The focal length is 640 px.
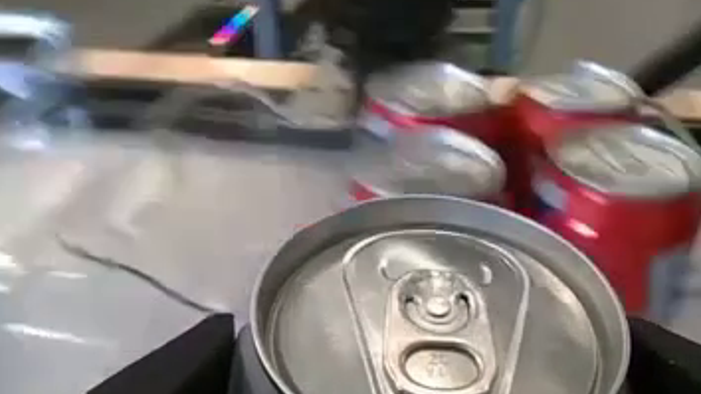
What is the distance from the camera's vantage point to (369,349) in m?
0.091

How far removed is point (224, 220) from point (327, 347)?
0.355m

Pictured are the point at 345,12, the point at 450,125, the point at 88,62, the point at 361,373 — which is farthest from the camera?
the point at 88,62

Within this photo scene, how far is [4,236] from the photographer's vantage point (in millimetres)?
427

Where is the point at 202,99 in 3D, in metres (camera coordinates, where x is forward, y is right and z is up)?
(0.587, -0.131, 0.086)

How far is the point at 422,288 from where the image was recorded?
0.101 m

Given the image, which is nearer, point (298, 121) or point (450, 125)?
point (450, 125)

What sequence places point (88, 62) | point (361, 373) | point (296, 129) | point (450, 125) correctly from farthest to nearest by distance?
point (88, 62) → point (296, 129) → point (450, 125) → point (361, 373)

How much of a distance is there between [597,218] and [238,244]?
252mm

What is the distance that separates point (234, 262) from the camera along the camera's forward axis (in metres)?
0.397

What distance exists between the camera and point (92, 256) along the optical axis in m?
0.405

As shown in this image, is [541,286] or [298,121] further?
[298,121]

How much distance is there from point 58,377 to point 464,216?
0.279 m

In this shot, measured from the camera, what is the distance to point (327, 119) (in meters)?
0.526

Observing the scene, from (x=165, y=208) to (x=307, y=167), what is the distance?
0.364 ft

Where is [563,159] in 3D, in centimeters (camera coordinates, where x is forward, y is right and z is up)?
(23.5, 7.9, 1.4)

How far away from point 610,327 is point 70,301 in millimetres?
340

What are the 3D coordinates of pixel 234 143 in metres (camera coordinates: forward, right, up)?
(0.534, -0.094, 0.043)

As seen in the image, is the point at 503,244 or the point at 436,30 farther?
the point at 436,30

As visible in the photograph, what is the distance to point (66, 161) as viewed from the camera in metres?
0.515

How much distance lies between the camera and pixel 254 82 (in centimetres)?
61.6

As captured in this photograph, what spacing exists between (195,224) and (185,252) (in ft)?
0.102

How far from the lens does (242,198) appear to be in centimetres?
45.9
